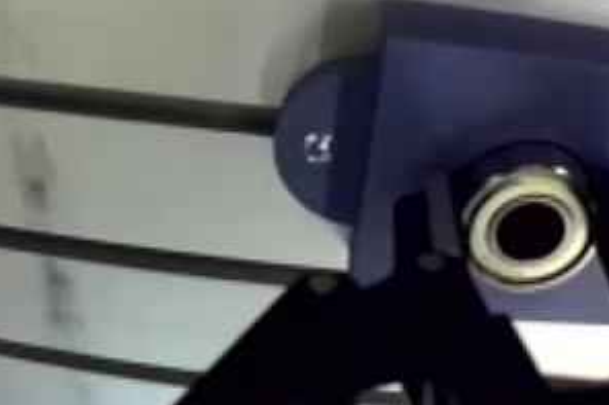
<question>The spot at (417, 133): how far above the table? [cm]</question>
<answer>Approx. 3 centimetres.</answer>
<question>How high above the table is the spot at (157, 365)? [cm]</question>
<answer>Approx. 0 centimetres.</answer>
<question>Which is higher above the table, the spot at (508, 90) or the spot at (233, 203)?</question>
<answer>The spot at (508, 90).</answer>
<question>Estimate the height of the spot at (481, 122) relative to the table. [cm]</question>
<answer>Approx. 3 centimetres.</answer>
